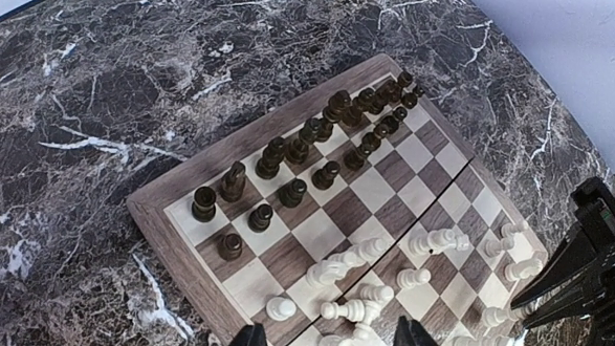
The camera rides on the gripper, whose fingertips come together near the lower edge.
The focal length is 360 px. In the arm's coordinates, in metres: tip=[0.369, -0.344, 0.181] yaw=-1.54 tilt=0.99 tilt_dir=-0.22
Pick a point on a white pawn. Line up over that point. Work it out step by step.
White pawn: at (410, 278)
Spot straight below the gripper: (247, 335)
Error right in the picture: about 0.112 m
Error up in the picture: about 0.042 m
Picture right, in the arm's axes = (cos(yaw), sin(yaw)) = (cos(-1.54), sin(-1.54)) = (0.031, -1.000)
Picture up, in the arm's axes = (-sin(yaw), cos(yaw)) = (1.000, 0.031)
Move = error right * picture right + error up * picture up = 0.112 * (0.031, -1.000) + 0.042 * (1.000, 0.031) = (0.045, -0.111) m
Target = tip + move = (0.369, -0.344) + (0.045, -0.111) = (0.414, -0.455) m
Distance to move = sqrt(0.045^2 + (-0.111)^2) = 0.120 m
Lined up before moving (within 0.02 m)? 0.120 >= 0.02, so no
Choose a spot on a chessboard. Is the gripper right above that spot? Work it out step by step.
Chessboard: at (423, 182)
Spot straight below the gripper: (247, 335)
Error right in the picture: about 0.141 m
Error up in the picture: about 0.127 m
Picture right, in the arm's axes = (cos(yaw), sin(yaw)) = (cos(-1.54), sin(-1.54)) = (0.031, -1.000)
Picture up, in the arm's axes = (-sin(yaw), cos(yaw)) = (1.000, 0.031)
Move = error right * picture right + error up * picture up = 0.141 * (0.031, -1.000) + 0.127 * (1.000, 0.031) = (0.131, -0.137) m
Target = tip + move = (0.369, -0.344) + (0.131, -0.137) = (0.500, -0.481) m
Distance to move = sqrt(0.131^2 + (-0.137)^2) = 0.190 m
Lined up (within 0.02 m)? 0.190 >= 0.02, so no
